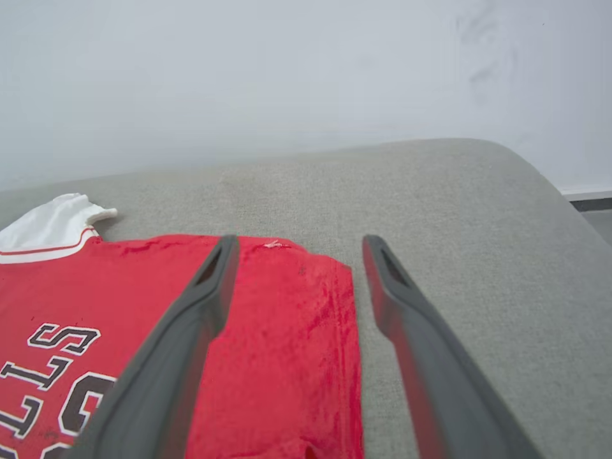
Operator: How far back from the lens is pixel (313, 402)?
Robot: Approximately 8.6 inches
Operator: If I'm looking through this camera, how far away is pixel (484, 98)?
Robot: Approximately 23.3 inches
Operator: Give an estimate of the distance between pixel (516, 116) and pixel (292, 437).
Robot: Approximately 27.1 inches
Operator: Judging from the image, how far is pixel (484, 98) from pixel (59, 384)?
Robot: Approximately 29.2 inches
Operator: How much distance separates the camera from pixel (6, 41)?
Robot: Approximately 20.0 inches
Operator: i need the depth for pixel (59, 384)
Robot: Approximately 9.4 inches
